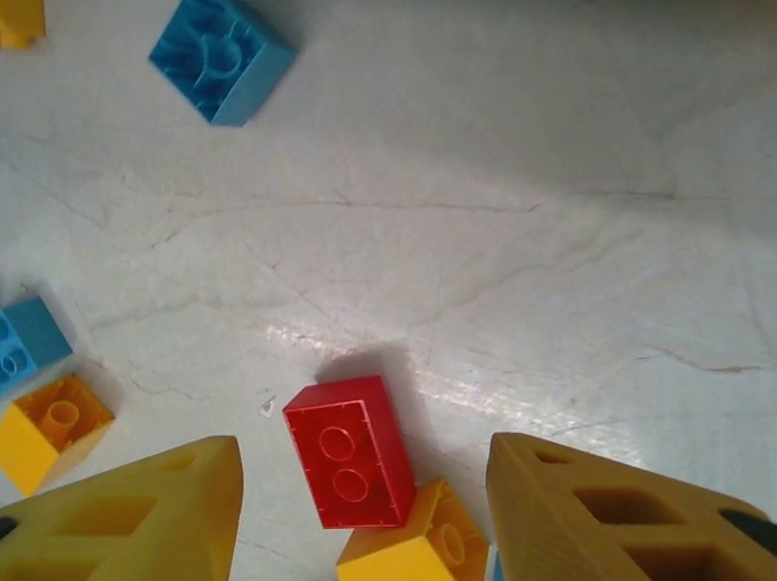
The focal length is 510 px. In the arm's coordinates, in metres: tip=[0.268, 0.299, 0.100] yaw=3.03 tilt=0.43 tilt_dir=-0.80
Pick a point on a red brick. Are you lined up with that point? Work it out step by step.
Red brick: pixel (348, 451)
Where the gripper would land: (447, 326)
Error right in the image ≈ -0.030 m
Error up in the image ≈ -0.042 m
Image right, in the arm's axes = (cos(yaw), sin(yaw)) = (cos(3.03), sin(3.03)) = (-0.994, 0.111)
Image up, in the arm's axes = (-sin(yaw), cos(yaw)) = (-0.111, -0.994)
Move = error right × image right + error up × image up = -0.030 × (-0.994, 0.111) + (-0.042) × (-0.111, -0.994) = (0.034, 0.038) m
Target = tip + move = (0.268, 0.299) + (0.034, 0.038) = (0.302, 0.337) m
Length of the move = √(0.034² + 0.038²) = 0.051 m
Lined up (within 0.02 m)? 0.051 ≥ 0.02, so no
